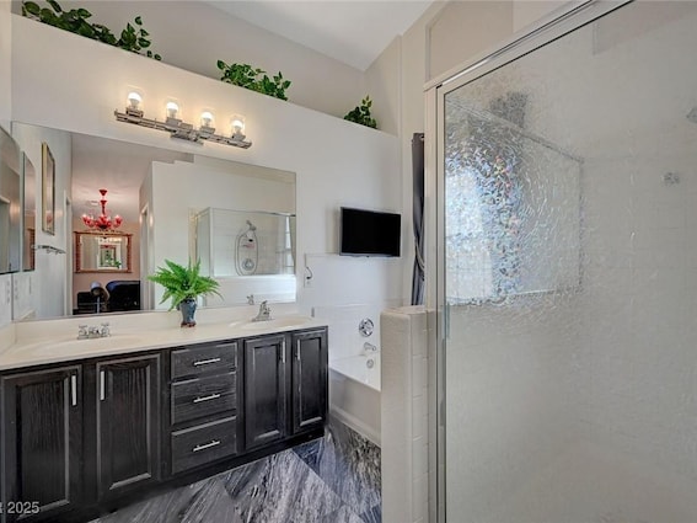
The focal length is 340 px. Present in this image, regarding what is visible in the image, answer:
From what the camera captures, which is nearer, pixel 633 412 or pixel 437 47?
pixel 633 412

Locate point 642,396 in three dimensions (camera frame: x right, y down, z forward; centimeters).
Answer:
(89, 41, 99)

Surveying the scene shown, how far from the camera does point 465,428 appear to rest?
137 centimetres

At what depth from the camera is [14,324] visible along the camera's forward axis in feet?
6.38

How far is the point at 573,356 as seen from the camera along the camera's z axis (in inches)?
43.9

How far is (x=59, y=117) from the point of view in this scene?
6.92ft

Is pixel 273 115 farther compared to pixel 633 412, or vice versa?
pixel 273 115

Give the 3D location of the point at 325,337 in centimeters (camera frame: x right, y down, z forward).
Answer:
(-17, 57, 256)

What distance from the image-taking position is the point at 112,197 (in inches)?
90.9

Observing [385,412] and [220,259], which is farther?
[220,259]

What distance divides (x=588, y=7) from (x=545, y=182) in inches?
20.2

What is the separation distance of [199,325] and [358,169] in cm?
200

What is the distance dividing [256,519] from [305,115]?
2.91 m

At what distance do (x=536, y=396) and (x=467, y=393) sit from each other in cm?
26

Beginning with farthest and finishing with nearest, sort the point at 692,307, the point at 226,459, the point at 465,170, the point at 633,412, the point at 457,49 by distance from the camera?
the point at 457,49
the point at 226,459
the point at 465,170
the point at 633,412
the point at 692,307

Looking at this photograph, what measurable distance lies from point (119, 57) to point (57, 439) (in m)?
2.24

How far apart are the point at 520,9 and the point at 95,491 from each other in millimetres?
4123

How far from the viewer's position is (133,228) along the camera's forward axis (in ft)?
7.75

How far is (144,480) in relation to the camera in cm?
187

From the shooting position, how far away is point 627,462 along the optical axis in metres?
1.08

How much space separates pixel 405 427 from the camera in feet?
4.59

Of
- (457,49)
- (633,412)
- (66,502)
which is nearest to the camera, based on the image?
(633,412)

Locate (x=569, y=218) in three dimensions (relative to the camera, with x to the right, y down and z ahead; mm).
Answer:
(733, -142, 1097)
